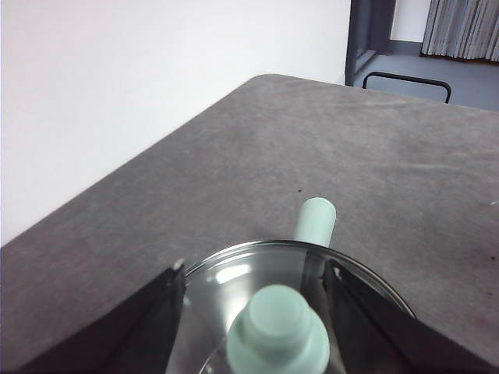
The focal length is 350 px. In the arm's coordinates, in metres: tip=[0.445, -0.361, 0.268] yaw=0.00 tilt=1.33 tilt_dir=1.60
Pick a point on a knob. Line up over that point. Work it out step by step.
Knob: pixel (278, 328)
Where the gripper would land: (274, 364)
Offset right in the image ≈ 0.004 m
Offset up in the image ≈ 0.010 m
Image right, in the arm's axes = (cos(yaw), sin(yaw)) = (cos(0.00), sin(0.00)) = (1.000, 0.000)
Image up, in the arm's axes = (-sin(yaw), cos(yaw)) = (0.000, 1.000)
Move = offset right × image right + offset up × image up = 0.004 × (1.000, 0.000) + 0.010 × (0.000, 1.000) = (0.004, 0.010) m
New position = tip + move = (0.445, -0.361) + (0.004, 0.010) = (0.449, -0.351) m
Length of the move = √(0.004² + 0.010²) = 0.011 m
Lined up to begin with (within 0.02 m)? 0.011 < 0.02, so yes
